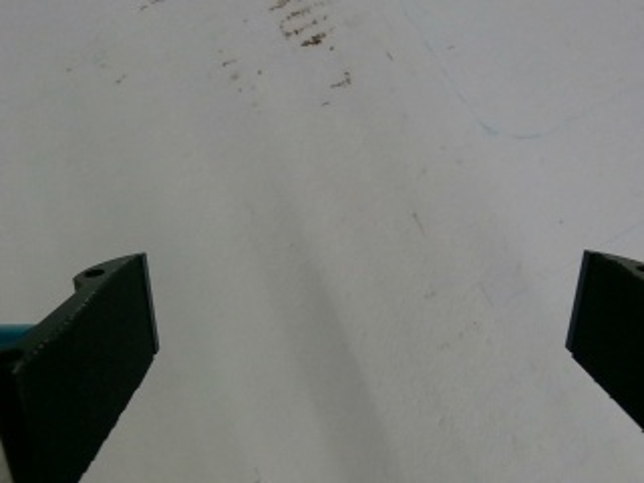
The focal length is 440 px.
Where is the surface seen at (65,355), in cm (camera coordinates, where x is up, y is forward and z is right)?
(-1.7, 6.6, -3.9)

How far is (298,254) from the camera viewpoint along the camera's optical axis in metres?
0.24

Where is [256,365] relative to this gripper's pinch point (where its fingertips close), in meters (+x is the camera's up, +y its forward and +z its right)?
(-0.058, 0.114, -0.041)

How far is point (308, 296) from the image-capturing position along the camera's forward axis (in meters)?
0.23

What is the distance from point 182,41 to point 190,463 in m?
0.24

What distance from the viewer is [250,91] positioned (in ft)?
0.85

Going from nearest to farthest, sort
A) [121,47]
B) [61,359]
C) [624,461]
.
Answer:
[61,359]
[624,461]
[121,47]

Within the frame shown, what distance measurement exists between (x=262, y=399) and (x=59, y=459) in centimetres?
16.7

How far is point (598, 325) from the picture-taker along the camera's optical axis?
0.290 ft

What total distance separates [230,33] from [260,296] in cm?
16.3

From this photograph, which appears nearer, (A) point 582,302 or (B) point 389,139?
(A) point 582,302

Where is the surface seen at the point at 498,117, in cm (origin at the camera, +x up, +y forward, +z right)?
(7.4, 26.3, 10.6)

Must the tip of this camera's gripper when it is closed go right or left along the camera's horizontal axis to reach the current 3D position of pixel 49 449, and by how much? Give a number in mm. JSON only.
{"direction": "left", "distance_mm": 46}

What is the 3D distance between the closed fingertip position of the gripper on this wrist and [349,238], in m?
0.13

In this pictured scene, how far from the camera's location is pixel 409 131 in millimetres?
258

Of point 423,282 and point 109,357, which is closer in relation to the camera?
point 109,357

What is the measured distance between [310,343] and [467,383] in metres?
0.09

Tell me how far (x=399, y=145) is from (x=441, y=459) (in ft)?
0.56

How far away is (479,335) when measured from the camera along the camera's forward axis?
23.6 cm

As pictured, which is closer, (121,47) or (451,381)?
(451,381)

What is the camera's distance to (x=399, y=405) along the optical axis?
0.23 metres

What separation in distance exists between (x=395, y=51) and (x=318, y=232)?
0.407 feet

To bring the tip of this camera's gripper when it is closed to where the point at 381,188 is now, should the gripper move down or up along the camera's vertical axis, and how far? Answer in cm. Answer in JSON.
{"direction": "up", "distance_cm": 3.7}

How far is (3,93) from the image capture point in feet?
0.83

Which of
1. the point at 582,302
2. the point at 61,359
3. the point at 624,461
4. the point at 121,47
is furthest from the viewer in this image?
the point at 121,47

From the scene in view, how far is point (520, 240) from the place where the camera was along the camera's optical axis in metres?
0.25

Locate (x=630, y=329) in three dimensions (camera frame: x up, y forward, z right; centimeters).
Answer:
(-1.6, 8.0, 5.6)
